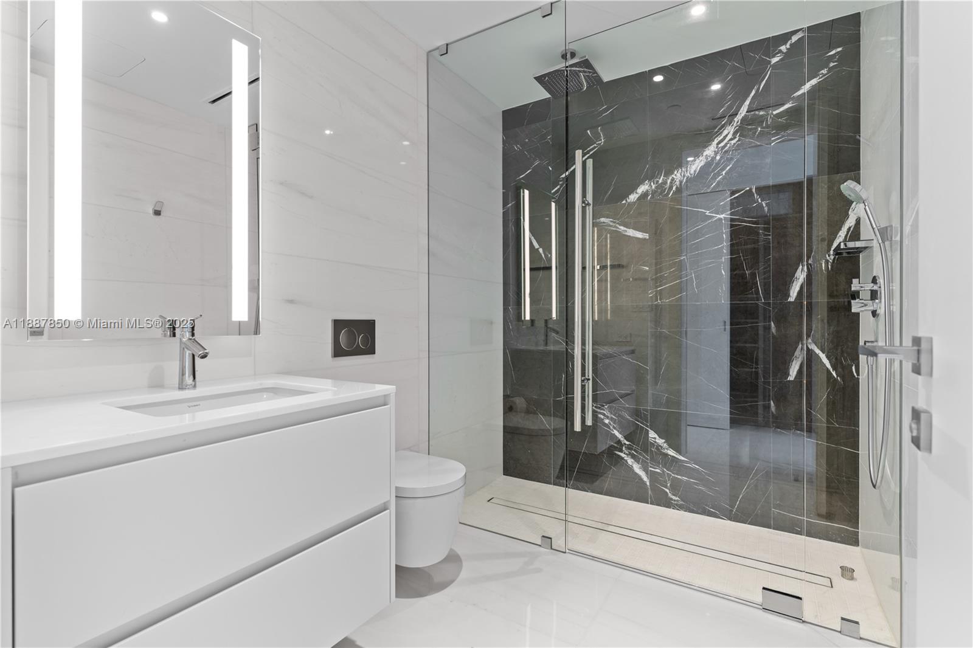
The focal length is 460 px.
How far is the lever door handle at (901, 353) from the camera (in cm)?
61.9
